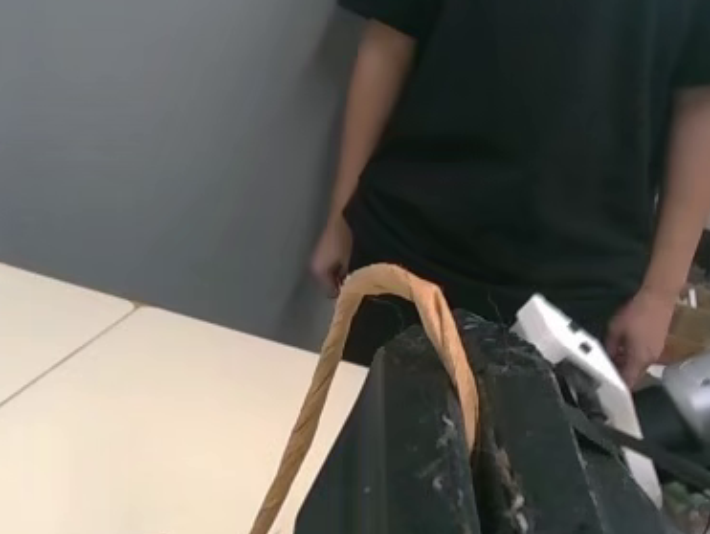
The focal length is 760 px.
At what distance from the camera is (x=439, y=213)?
902 millimetres

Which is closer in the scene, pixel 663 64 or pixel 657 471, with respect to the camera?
pixel 657 471

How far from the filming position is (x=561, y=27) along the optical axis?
83.5 centimetres

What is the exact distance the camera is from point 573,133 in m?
0.860

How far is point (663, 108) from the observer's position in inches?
34.84

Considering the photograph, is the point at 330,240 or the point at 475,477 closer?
the point at 475,477

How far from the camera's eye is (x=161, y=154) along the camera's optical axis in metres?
0.901

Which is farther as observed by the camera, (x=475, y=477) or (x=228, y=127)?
(x=228, y=127)

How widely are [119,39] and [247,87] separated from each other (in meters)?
0.150

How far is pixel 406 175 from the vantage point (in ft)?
3.023

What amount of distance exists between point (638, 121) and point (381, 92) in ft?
1.001

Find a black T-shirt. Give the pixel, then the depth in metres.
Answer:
[559, 56], 0.840 metres

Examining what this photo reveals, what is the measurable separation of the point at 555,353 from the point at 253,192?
2.133ft

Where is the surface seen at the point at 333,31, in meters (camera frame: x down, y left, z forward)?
(-0.275, 0.023, 0.892)

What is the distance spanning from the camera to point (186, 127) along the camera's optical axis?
0.897 m

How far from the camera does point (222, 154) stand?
910mm

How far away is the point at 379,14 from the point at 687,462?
0.699 meters

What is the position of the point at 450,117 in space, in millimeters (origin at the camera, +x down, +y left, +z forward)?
(-175, -113, 887)
